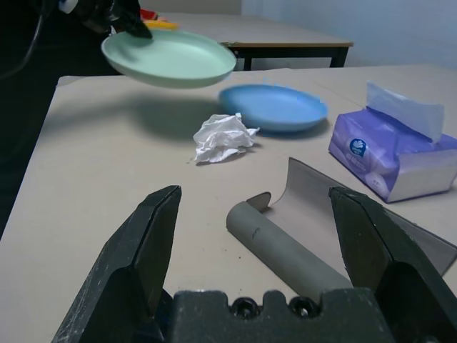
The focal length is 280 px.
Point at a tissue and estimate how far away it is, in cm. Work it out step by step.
Location: (223, 136)
Opposite edges: (225, 115), (227, 156)
Span in the image = √((227 - 225)² + (156 - 115)²) = 41 px
Physical span ≈ 5.5 cm
Depth = focal length × physical span / span in the image = 280 × 5.5 / 41 = 37.6 cm
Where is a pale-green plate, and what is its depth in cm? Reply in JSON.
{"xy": [180, 58], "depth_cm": 45.8}
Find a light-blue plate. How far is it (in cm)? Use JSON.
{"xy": [273, 108], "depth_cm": 52.2}
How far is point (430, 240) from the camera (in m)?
0.201
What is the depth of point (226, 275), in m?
0.221
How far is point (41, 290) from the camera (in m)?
0.196
